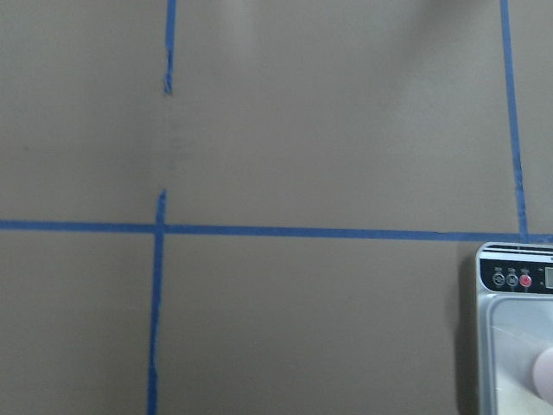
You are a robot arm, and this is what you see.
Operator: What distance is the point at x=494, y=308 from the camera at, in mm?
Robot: 402 millimetres.
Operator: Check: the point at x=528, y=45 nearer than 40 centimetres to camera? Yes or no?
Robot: No.
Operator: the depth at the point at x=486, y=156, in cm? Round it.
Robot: 46 centimetres.
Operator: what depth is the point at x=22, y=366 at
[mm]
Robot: 395 millimetres.
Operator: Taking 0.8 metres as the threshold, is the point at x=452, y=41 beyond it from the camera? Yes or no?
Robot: No.
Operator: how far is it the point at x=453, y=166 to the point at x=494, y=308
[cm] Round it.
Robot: 16 centimetres.
